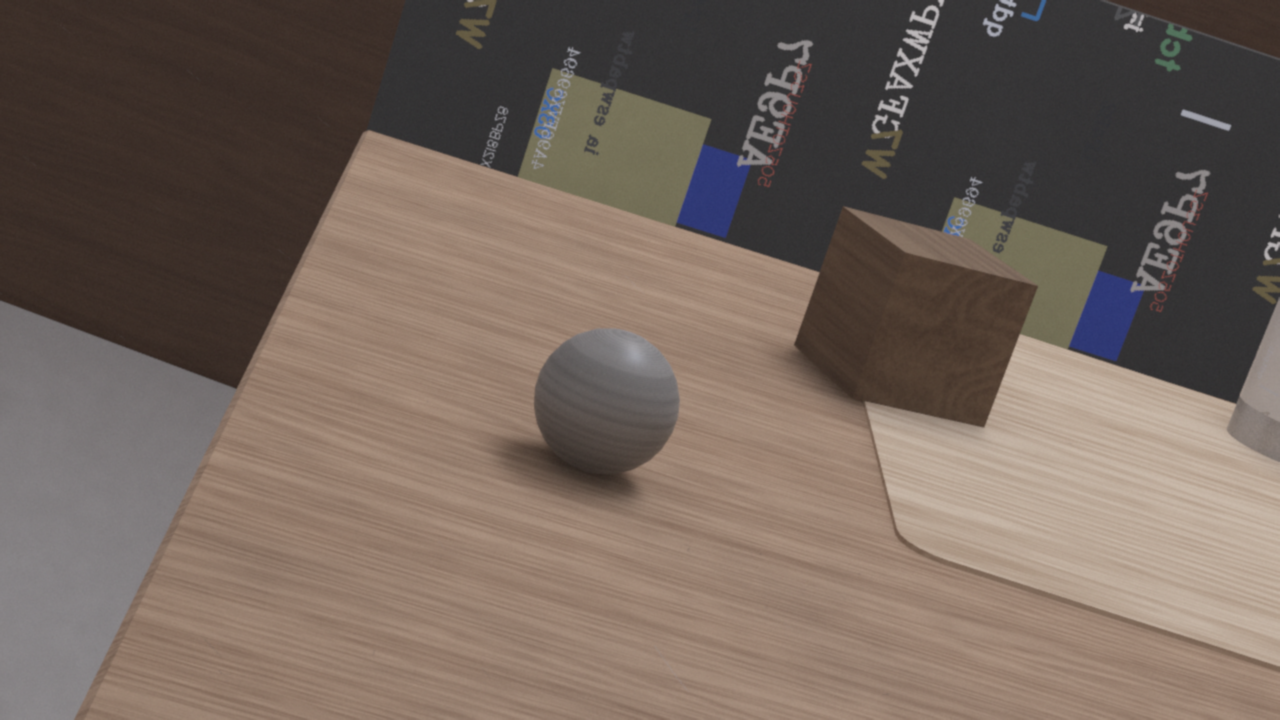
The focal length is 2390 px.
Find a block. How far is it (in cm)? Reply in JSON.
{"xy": [914, 318], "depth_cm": 82.0}
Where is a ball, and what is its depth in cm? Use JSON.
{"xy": [606, 401], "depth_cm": 63.3}
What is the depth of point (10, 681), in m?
2.437
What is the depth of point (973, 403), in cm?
84.0
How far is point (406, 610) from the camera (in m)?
0.521
